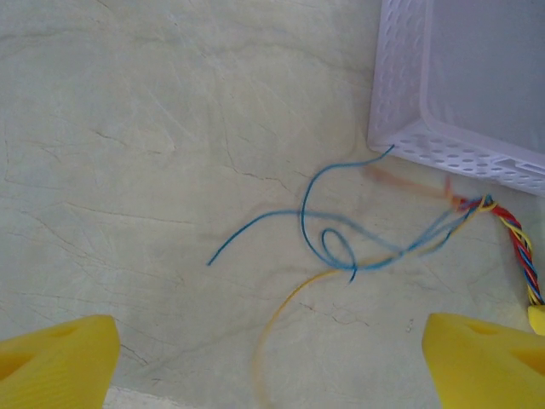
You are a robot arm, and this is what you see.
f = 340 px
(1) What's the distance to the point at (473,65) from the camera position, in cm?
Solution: 33.4
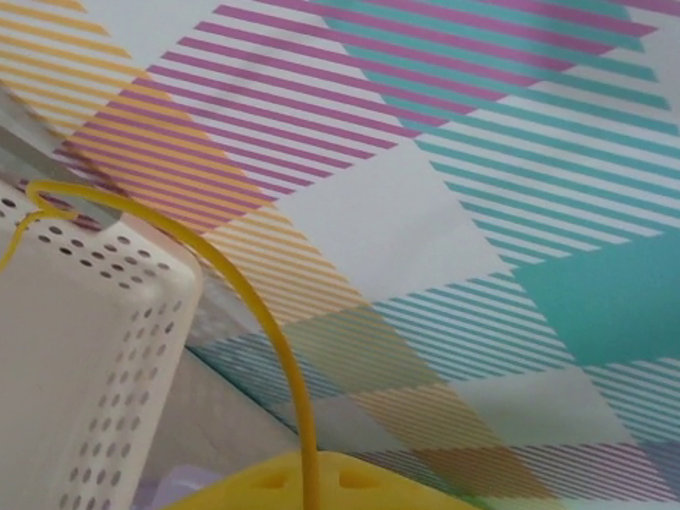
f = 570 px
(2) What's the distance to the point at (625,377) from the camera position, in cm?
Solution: 31.9
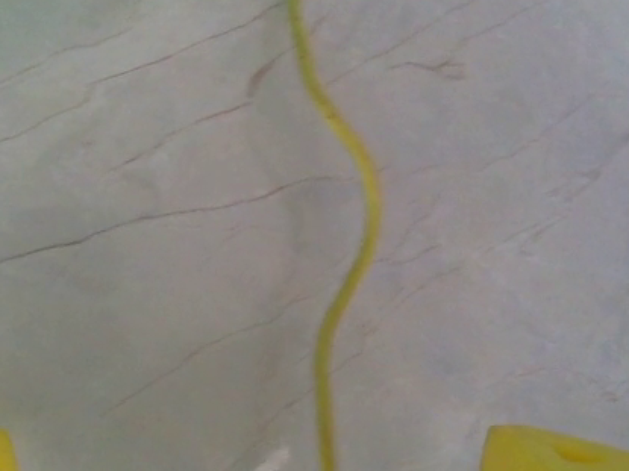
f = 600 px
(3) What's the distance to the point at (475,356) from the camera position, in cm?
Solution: 15.6
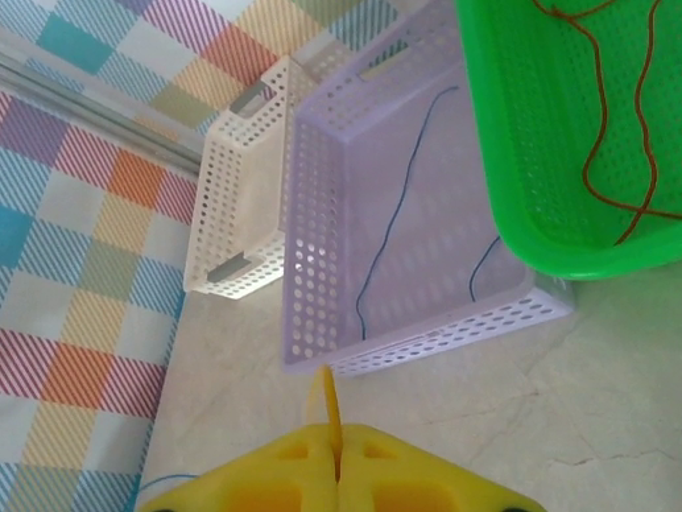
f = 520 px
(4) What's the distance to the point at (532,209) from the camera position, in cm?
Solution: 34.0
